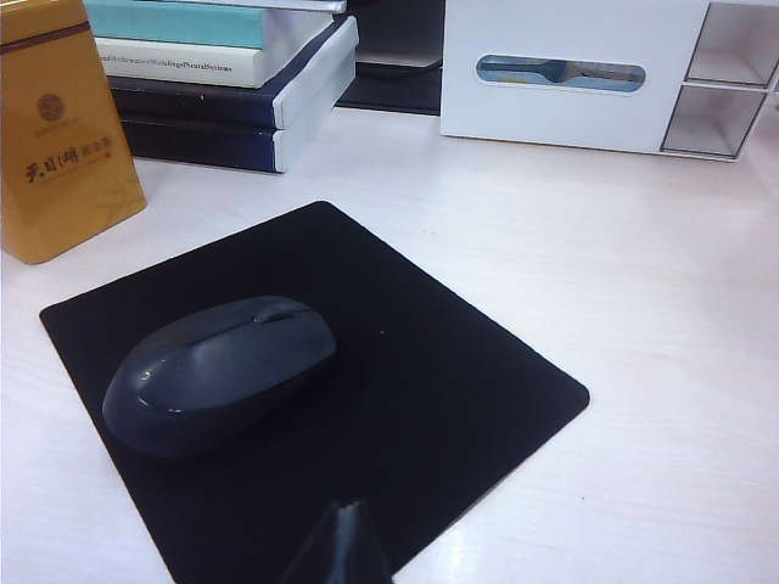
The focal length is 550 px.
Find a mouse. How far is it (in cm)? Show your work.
Location: (209, 374)
Opposite edges: (116, 436), (308, 308)
Size in the image = √((308 - 116)² + (436 - 308)²) = 231 px
True size ≈ 9.5 cm
Depth = focal length × true size / size in the image = 550 × 9.5 / 231 = 22.6 cm
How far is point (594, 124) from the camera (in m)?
0.431
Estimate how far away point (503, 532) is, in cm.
20.7
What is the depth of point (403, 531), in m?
0.205
